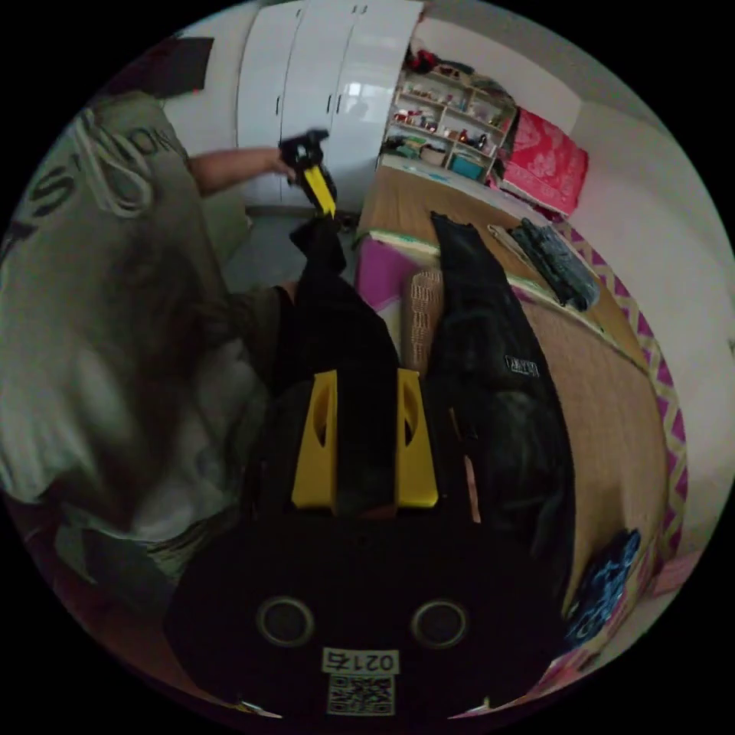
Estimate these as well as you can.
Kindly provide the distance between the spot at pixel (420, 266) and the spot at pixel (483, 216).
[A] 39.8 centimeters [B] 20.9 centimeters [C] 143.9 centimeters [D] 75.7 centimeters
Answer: [D]
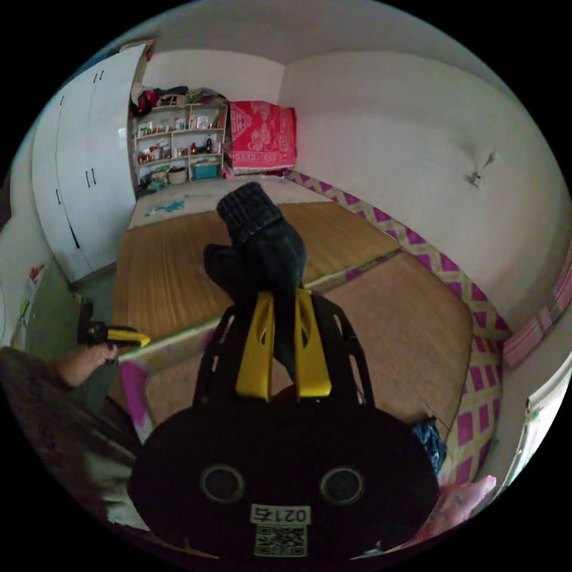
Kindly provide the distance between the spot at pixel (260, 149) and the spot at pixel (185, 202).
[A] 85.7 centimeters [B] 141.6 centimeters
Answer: [B]
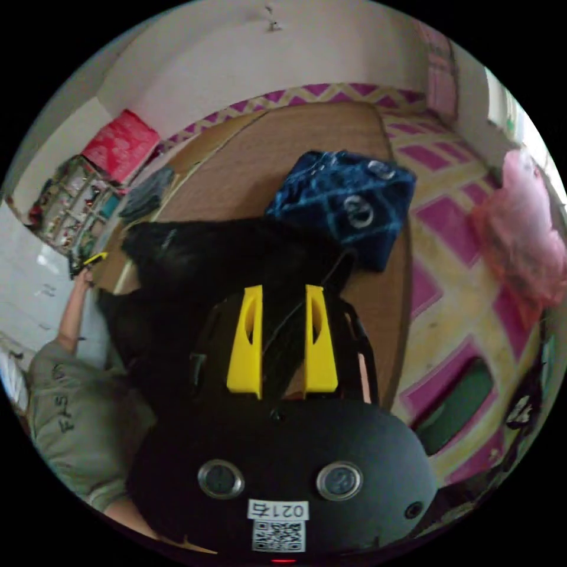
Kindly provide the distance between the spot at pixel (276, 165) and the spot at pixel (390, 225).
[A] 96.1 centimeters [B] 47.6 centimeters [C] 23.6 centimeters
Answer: [B]
